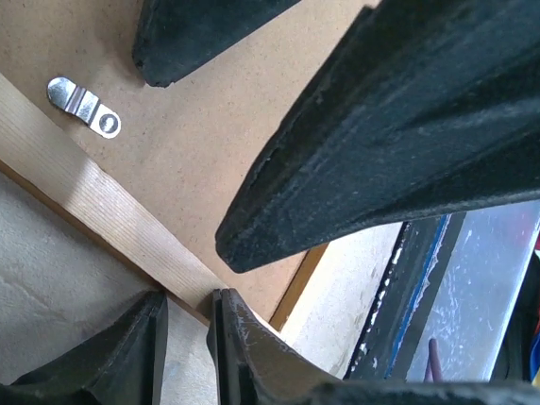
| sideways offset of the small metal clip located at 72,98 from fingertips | 3 cm to the left |
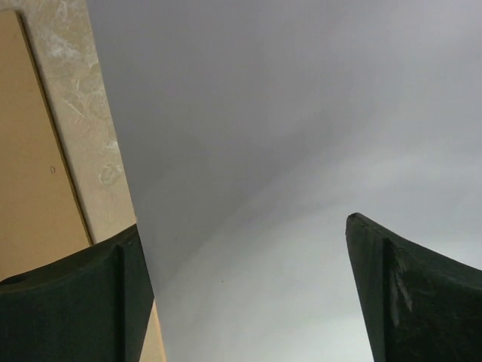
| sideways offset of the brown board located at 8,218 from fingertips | 21 cm to the left |
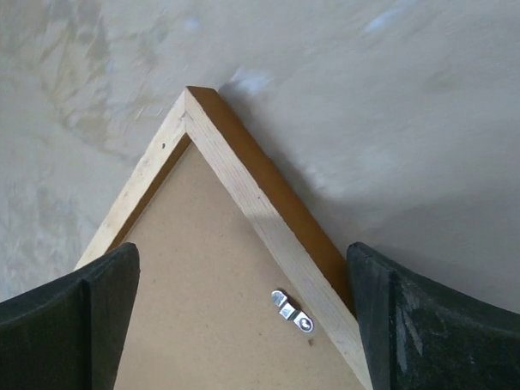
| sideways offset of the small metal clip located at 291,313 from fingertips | 2 cm to the right |
